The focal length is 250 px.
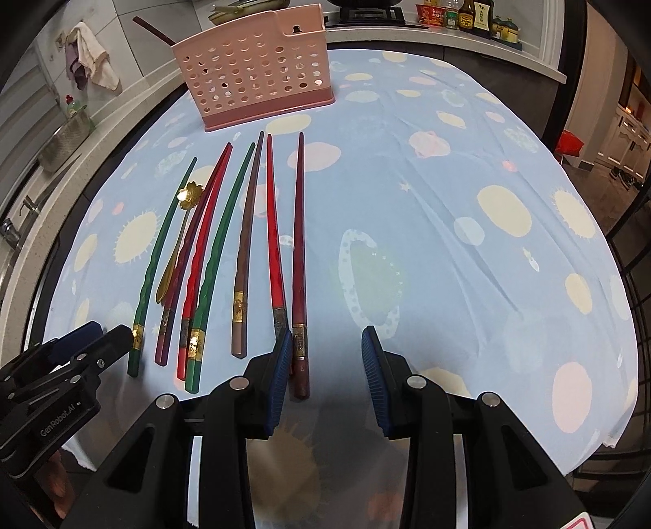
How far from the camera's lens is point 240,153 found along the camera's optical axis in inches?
9.26

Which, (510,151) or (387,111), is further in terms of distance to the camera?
(387,111)

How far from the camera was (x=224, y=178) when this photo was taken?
21.7cm

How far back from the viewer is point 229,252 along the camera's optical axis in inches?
6.70

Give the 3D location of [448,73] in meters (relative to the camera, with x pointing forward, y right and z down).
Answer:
(0.337, 0.240, -0.397)

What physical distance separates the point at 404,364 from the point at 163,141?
43.3 cm

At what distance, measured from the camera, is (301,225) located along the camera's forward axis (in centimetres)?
17.3

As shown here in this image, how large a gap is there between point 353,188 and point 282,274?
87mm

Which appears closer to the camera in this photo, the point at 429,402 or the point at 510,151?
the point at 429,402

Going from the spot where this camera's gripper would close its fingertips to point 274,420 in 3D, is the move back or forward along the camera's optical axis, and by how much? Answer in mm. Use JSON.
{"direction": "back", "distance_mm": 57}

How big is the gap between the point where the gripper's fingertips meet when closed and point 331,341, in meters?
0.003

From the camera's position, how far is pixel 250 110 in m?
0.27

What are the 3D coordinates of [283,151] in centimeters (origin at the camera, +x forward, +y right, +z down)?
(22.3, -4.2, -11.9)

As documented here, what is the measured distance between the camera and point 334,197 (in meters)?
0.18

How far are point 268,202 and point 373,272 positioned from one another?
0.326 ft

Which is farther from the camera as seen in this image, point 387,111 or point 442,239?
point 387,111

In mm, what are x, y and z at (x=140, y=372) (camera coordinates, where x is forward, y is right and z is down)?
(132, -132, 70)

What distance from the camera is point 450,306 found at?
132 millimetres

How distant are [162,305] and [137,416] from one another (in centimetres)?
8.6

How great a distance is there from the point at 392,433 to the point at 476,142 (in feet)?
0.90

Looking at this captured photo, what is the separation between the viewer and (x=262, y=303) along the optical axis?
0.486 feet

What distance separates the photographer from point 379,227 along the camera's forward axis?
0.17 meters

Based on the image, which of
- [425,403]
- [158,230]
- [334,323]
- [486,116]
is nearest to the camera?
[425,403]

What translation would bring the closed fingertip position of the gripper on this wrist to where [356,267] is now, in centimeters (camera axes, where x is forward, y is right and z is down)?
(2.4, 1.7, -4.0)

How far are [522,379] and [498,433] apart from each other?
0.09 m

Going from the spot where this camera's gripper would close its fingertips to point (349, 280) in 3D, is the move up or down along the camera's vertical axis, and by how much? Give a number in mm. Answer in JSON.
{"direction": "up", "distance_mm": 33}

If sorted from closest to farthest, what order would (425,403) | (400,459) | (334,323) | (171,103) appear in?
1. (425,403)
2. (400,459)
3. (334,323)
4. (171,103)
